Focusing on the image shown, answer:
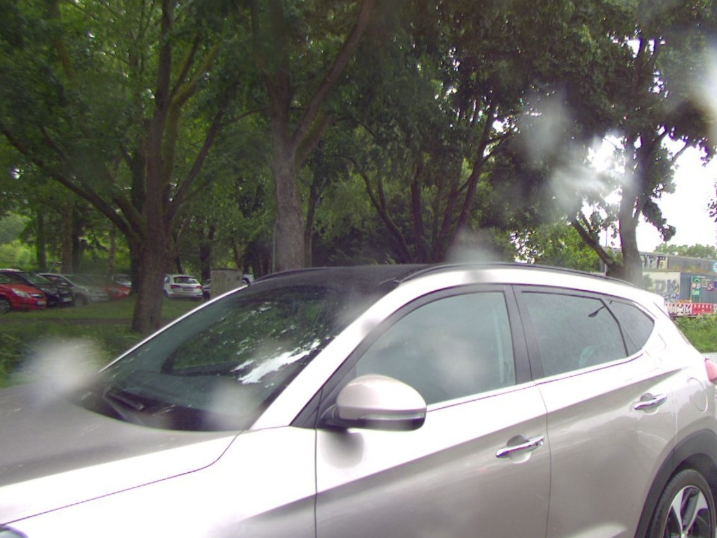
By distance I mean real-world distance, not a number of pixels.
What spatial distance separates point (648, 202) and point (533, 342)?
17.5 meters

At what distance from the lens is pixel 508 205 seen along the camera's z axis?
43.4ft

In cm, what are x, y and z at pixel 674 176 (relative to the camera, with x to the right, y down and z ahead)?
(938, -264, 1829)

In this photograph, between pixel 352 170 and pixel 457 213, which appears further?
pixel 457 213

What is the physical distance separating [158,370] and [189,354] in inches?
9.0

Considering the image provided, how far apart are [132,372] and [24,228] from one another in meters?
58.9

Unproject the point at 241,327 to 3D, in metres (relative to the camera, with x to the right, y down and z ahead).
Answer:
(-0.57, 0.28, 3.13)

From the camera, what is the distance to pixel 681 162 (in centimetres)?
1797

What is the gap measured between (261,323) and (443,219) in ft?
64.9

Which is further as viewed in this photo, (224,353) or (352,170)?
(352,170)

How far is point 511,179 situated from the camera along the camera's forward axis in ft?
44.7

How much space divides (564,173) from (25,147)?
44.6ft

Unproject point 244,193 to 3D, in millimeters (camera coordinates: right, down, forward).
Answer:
(-9837, -6310, 55747)

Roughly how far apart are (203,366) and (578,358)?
1.97 meters

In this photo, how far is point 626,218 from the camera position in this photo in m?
16.1

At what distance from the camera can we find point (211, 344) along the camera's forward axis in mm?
3117

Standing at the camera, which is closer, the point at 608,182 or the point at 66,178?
the point at 66,178

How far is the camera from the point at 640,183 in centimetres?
1604

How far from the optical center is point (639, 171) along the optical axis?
1607 centimetres

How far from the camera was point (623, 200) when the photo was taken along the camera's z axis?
1614 cm

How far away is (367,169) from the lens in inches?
421

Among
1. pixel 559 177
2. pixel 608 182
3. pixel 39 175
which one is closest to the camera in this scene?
pixel 559 177

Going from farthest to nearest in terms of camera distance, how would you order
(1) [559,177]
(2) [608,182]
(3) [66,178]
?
(2) [608,182]
(3) [66,178]
(1) [559,177]
